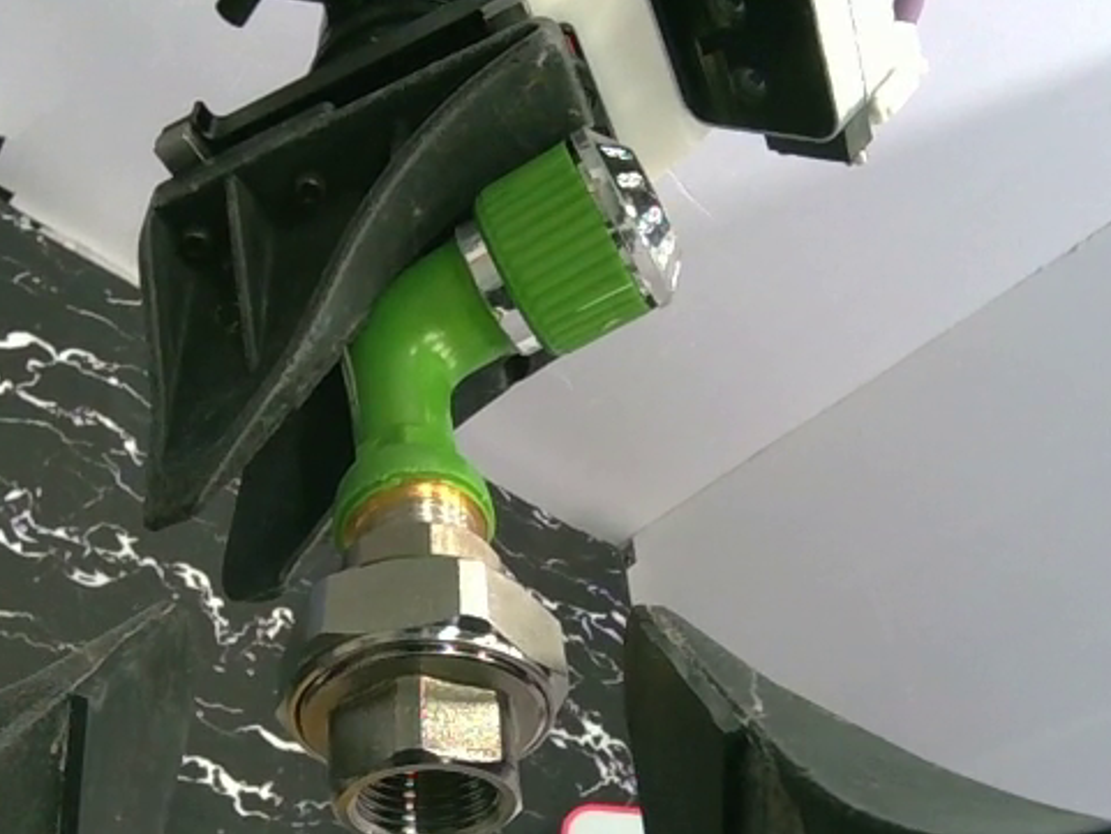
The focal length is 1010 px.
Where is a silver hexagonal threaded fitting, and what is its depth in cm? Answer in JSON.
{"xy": [423, 659], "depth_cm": 13.3}
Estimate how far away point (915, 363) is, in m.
0.933
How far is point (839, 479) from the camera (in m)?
0.949
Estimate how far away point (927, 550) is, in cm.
85.3
